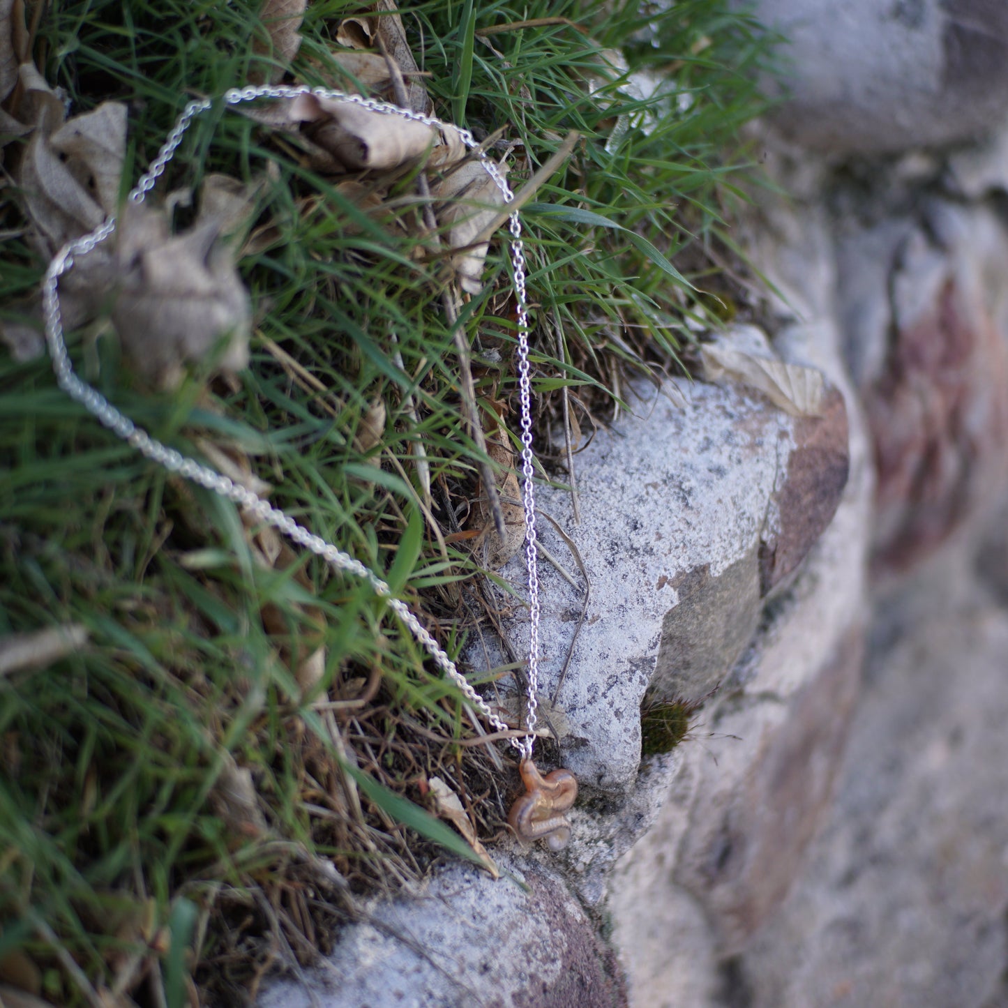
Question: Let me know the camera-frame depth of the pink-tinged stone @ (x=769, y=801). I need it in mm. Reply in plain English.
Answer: The pink-tinged stone @ (x=769, y=801) lies at roughly 390 millimetres from the camera.

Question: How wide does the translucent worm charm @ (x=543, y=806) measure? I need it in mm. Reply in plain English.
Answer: In reality, the translucent worm charm @ (x=543, y=806) is 17 millimetres wide.

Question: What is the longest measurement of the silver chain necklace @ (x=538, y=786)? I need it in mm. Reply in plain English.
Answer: Physically, the silver chain necklace @ (x=538, y=786) is about 188 millimetres in length.

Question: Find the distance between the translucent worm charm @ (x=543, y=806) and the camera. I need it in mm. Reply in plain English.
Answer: In camera coordinates, the translucent worm charm @ (x=543, y=806) has a depth of 295 millimetres.

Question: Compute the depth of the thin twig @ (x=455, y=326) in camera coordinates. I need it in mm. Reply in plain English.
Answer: Looking through the camera, the thin twig @ (x=455, y=326) is about 288 millimetres away.

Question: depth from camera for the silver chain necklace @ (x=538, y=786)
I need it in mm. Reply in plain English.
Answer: The camera sees the silver chain necklace @ (x=538, y=786) at a depth of 294 millimetres.

